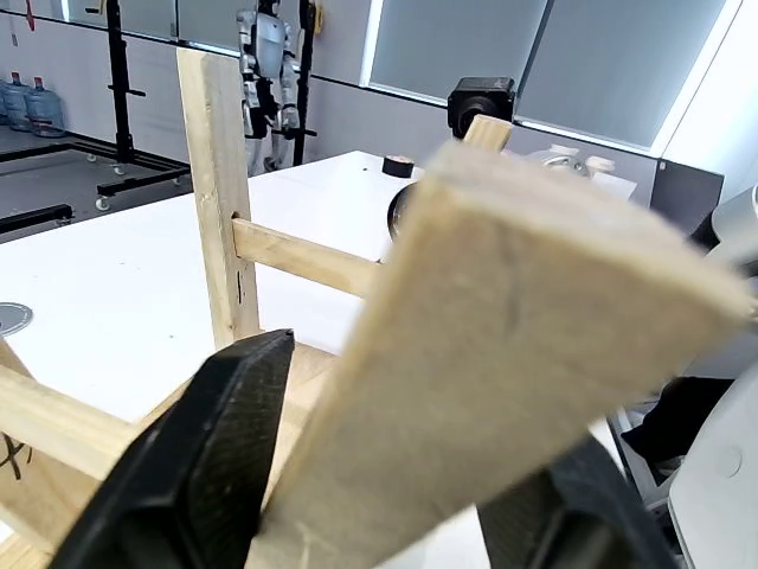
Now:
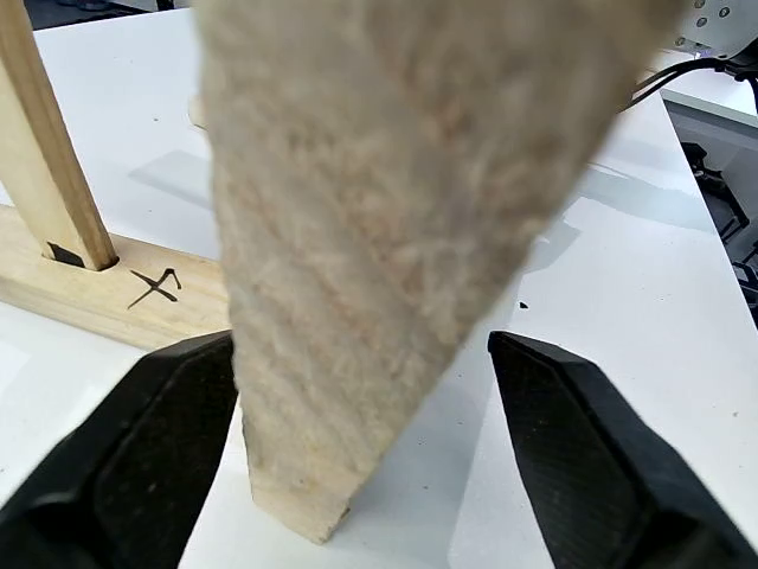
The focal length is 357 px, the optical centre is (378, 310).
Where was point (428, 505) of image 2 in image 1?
out of view
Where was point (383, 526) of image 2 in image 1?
out of view
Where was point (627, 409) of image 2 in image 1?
on the gripper
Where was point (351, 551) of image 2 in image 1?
out of view
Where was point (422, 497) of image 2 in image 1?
out of view
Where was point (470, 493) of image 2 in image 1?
out of view
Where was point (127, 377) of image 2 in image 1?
on the gripper
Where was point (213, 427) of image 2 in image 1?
on the gripper
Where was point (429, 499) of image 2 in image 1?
out of view
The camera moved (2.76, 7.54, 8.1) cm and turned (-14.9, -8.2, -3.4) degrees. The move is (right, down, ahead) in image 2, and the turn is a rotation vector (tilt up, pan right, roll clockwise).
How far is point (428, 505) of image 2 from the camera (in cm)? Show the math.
Same point in image 1: out of view, so can't triangulate
Estimated depth ≈ 12.3 cm
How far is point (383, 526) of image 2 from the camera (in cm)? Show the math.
Same point in image 1: out of view, so can't triangulate
Estimated depth ≈ 11.6 cm
